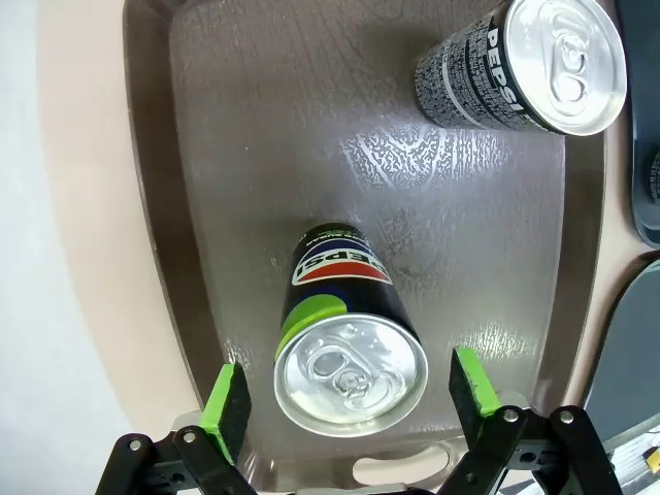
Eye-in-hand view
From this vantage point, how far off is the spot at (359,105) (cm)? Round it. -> 19 cm
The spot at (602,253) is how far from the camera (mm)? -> 246 mm
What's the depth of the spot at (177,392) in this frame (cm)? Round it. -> 26 cm
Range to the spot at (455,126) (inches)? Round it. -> 7 in
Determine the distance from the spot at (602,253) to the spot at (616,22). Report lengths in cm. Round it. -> 19 cm
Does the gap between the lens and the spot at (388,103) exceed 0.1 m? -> yes
